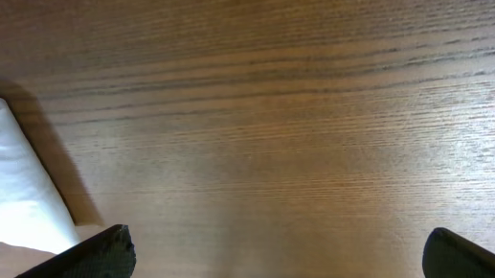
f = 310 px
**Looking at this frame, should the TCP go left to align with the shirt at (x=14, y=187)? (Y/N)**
Y

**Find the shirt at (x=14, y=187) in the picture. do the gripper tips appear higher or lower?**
lower

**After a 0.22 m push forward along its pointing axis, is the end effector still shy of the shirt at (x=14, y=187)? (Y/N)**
N

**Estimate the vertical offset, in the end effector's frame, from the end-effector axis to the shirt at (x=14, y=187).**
0.078 m down

